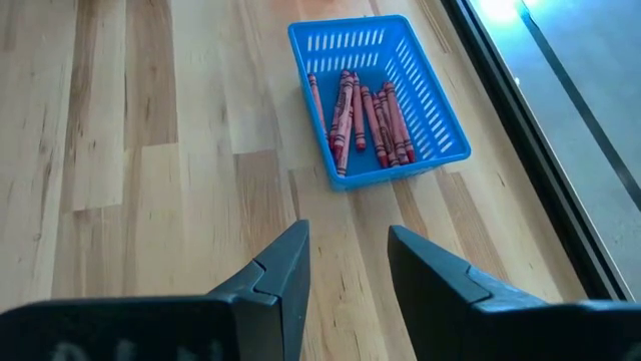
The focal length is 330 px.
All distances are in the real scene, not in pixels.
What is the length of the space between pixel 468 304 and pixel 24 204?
312 mm

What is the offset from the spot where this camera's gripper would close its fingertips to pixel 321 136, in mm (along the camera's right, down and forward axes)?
(-15, -51, 131)

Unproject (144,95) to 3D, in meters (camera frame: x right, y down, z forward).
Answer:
(-0.166, -0.077, 0.294)

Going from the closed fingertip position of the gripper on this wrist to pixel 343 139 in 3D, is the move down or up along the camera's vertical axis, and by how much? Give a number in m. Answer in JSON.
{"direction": "up", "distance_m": 0.055}

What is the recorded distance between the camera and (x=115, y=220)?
24.7 centimetres

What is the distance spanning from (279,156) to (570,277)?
0.275 meters

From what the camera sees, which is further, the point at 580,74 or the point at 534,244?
the point at 580,74

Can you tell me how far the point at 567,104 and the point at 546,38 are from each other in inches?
17.21

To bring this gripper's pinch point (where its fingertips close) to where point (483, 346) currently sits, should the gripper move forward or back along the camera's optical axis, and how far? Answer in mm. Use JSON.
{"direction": "back", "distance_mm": 53}

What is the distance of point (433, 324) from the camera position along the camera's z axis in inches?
2.92

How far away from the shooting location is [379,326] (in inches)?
9.60

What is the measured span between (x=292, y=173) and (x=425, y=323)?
0.216 metres

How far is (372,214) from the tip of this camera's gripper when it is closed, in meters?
0.173

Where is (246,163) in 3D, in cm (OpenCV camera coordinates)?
(-7.0, -1.5, 28.2)

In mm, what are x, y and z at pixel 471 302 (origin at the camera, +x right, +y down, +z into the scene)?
(27, 23, 60)

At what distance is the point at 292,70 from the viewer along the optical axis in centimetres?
33.0

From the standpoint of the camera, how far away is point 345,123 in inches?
11.56

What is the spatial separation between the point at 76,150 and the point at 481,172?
14.07 inches

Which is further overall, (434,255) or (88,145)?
(88,145)

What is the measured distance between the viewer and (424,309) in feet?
0.258

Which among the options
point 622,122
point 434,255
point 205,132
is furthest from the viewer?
point 622,122

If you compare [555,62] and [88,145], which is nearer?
[88,145]

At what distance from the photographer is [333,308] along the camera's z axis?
0.244m

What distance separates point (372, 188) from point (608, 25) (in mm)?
2410

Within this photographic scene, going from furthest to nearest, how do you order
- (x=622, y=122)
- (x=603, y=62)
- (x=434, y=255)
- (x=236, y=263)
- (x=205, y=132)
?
(x=603, y=62)
(x=622, y=122)
(x=205, y=132)
(x=236, y=263)
(x=434, y=255)

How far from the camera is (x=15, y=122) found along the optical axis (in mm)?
266

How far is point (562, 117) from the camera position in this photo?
152.9 cm
